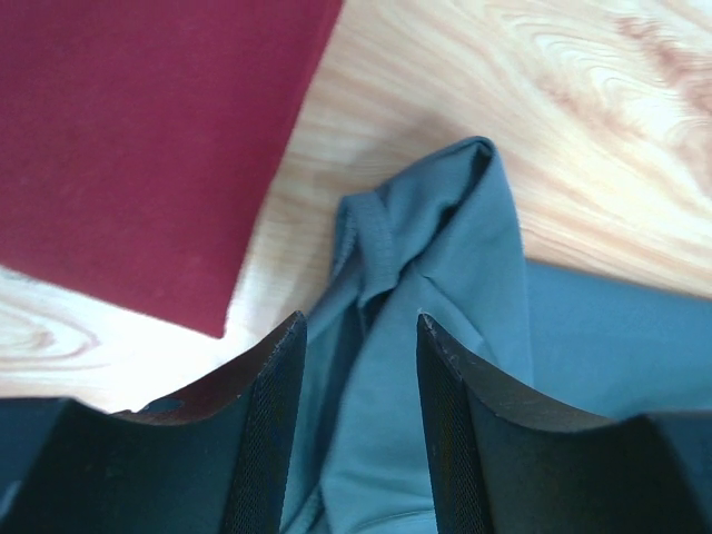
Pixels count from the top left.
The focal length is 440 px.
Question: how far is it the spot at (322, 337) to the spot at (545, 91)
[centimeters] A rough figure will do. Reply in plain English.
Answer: The estimated distance from the spot at (545, 91) to the spot at (322, 337) is 15 centimeters.

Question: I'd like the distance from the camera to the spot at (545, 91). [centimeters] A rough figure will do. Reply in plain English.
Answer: In camera coordinates, the spot at (545, 91) has a depth of 19 centimeters.

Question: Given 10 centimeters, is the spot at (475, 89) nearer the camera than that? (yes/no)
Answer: no

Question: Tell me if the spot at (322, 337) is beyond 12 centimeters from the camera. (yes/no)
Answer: yes

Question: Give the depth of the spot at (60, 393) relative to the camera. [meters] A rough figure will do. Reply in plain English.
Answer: From where the picture was taken, the spot at (60, 393) is about 0.18 meters away.

